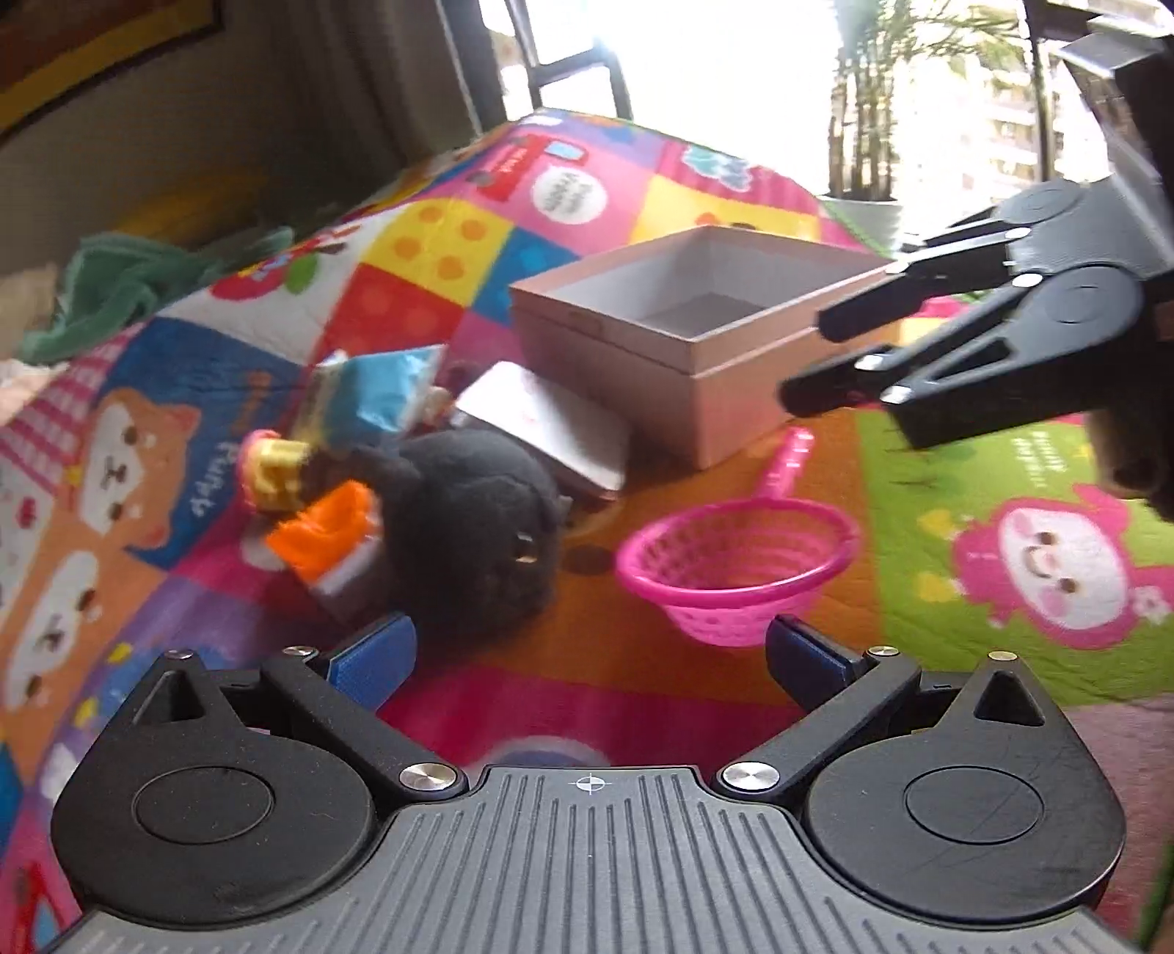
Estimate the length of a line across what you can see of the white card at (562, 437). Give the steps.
Actual size ≈ 8.6 cm
Endpoints: (471, 384), (625, 473)
Apparent size = sqrt((625 - 471)^2 + (473 - 384)^2) = 178 px
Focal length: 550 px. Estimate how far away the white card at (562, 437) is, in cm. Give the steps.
Distance = focal length * actual size / apparent size = 550 * 8.6 / 178 = 26.6 cm
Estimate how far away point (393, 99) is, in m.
0.644
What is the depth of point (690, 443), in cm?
26.7
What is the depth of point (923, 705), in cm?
8.5
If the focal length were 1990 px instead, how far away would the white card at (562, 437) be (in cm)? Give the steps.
Distance = focal length * actual size / apparent size = 1990 * 8.6 / 178 = 96.1 cm
